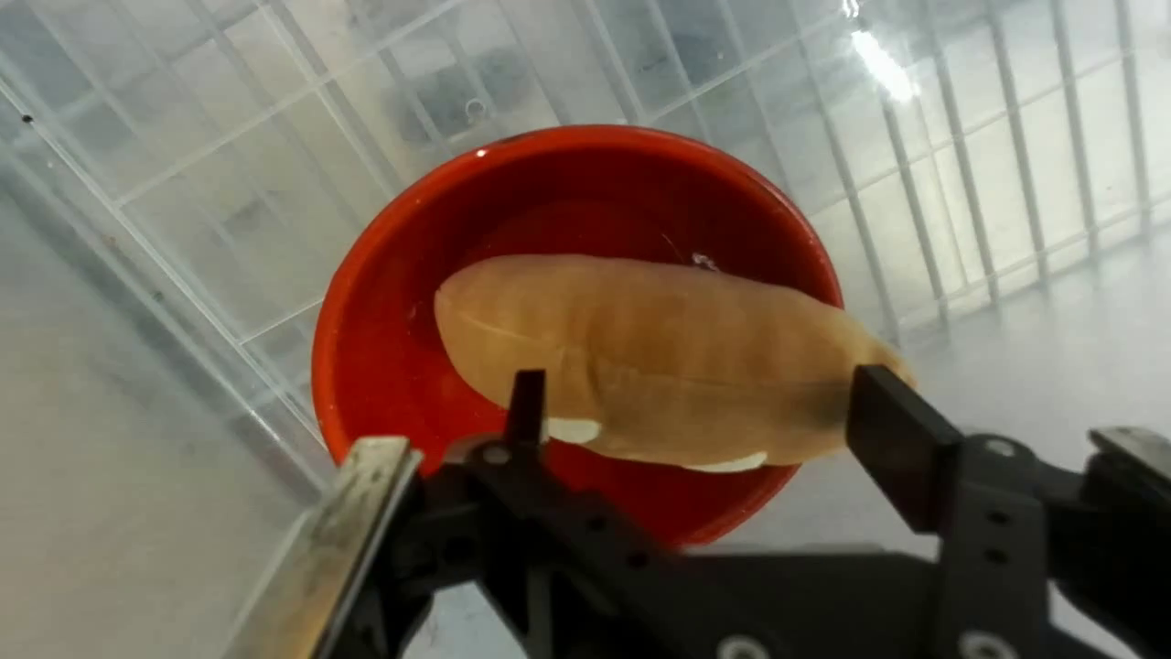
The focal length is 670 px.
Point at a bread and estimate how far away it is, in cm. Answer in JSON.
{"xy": [697, 360], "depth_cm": 16.3}
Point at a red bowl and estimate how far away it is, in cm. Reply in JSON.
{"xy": [604, 190], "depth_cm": 20.8}
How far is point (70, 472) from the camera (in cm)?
19.3
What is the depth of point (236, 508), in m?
0.246
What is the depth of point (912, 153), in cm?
24.0
